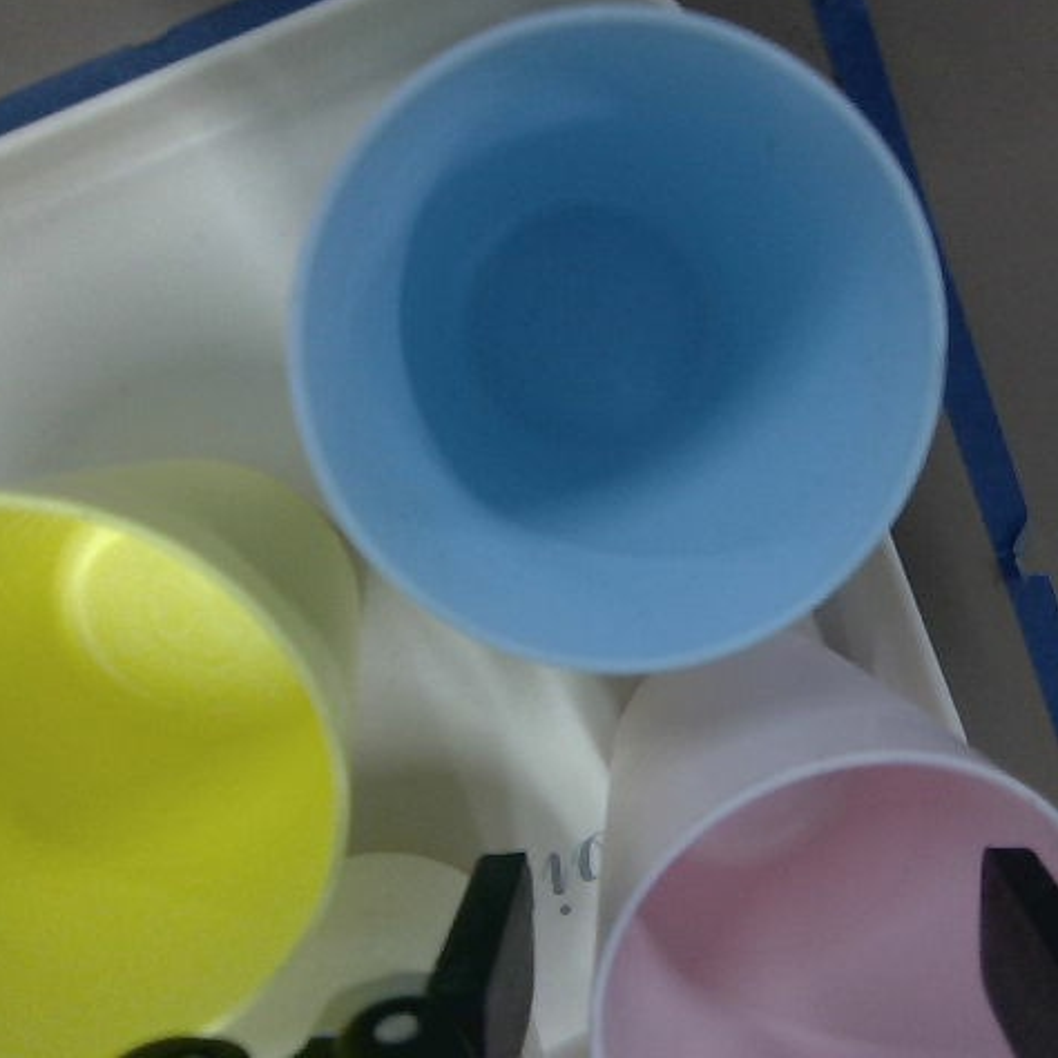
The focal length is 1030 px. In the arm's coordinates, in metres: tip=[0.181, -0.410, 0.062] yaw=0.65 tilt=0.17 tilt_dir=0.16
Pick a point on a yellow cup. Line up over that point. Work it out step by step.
Yellow cup: pixel (108, 793)
Spot straight below the gripper: (689, 737)
Gap right in the image: about -0.101 m
Gap up in the image: about 0.014 m (measured in the arm's xy plane; from this camera angle, the point appears below the landing spot)
Image right, in the arm's axes = (cos(yaw), sin(yaw)) = (cos(0.65), sin(0.65)) = (0.796, 0.605)
Image up, in the arm's axes = (-sin(yaw), cos(yaw)) = (-0.605, 0.796)
Move = gap right * image right + gap up * image up = -0.101 * (0.796, 0.605) + 0.014 * (-0.605, 0.796) = (-0.089, -0.050) m
New position = tip + move = (0.181, -0.410) + (-0.089, -0.050) = (0.092, -0.460) m
Distance to move = sqrt((-0.089)^2 + (-0.050)^2) = 0.102 m
Lined up to begin with (within 0.02 m)? 0.102 >= 0.02, so no
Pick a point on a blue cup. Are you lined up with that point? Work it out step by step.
Blue cup: pixel (621, 320)
Spot straight below the gripper: (689, 737)
Gap right in the image: about -0.013 m
Gap up in the image: about 0.088 m
Image right, in the arm's axes = (cos(yaw), sin(yaw)) = (cos(0.65), sin(0.65)) = (0.796, 0.605)
Image up, in the arm's axes = (-sin(yaw), cos(yaw)) = (-0.605, 0.796)
Move = gap right * image right + gap up * image up = -0.013 * (0.796, 0.605) + 0.088 * (-0.605, 0.796) = (-0.064, 0.062) m
New position = tip + move = (0.181, -0.410) + (-0.064, 0.062) = (0.117, -0.348) m
Distance to move = sqrt((-0.064)^2 + 0.062^2) = 0.089 m
Lined up (within 0.02 m)? 0.089 >= 0.02, so no
